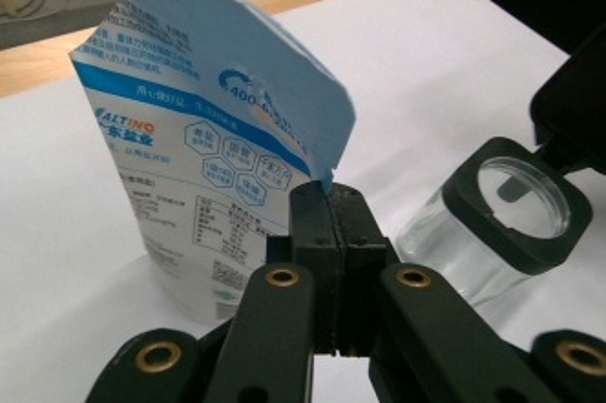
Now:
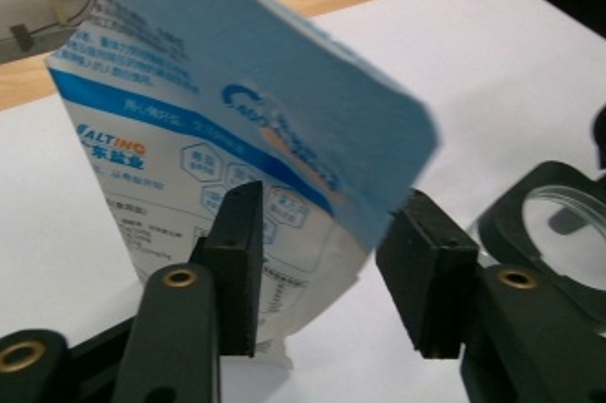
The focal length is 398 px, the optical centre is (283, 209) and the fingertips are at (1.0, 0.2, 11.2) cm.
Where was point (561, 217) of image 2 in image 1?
[507, 186]
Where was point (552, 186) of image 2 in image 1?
[500, 158]
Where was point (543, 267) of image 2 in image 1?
[494, 221]
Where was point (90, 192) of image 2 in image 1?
[87, 174]
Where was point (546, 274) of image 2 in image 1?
[497, 227]
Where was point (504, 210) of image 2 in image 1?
[463, 177]
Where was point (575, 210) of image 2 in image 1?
[518, 177]
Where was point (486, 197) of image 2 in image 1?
[445, 172]
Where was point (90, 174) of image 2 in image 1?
[102, 153]
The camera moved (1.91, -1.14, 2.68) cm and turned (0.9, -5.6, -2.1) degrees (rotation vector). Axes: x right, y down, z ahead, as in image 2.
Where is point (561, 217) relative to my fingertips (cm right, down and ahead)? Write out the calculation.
Match in image 1: (507, 186)
Lens distortion: small, but the shift is too small to rely on once the turn is undone
Depth by eye ~ 25.4 cm
Right of the camera ~ 18.0 cm
Down from the camera ~ 0.5 cm
From the fingertips = (right, down, depth) - fingertips = (18.0, 0.5, 25.4) - (1.0, 0.2, 11.2) = (17.0, 0.3, 14.2) cm
Between the fingers? no
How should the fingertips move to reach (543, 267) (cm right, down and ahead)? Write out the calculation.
Match in image 1: (494, 221)
Lens distortion: small
Without the rotation = (494, 221) rotated by (-0.9, 5.6, 2.1) degrees = (546, 237)
Shift in y = 237 - 267 = -30 px
Pixels from centre = 237 - 209 = 28 px
Depth = (focal length * move down - pixels from centre * move ahead) / shift = (398 * (-1.14) - 28 * 2.68) / (-30) = (-453.72 - 75.04) / (-30) = -528.76 / (-30) = 17.6 cm
Right of the camera = (x - centre x) * depth / focal length = (543 - 283) * 17.6 / 398 = 11.5 cm
Down from the camera = (y - centre y) * depth / focal length = (267 - 209) * 17.6 / 398 = 2.6 cm
From the fingertips = (right, down, depth) - fingertips = (11.5, 2.6, 17.6) - (1.0, 0.2, 11.2) = (10.5, 2.4, 6.4) cm
Between the fingers? no
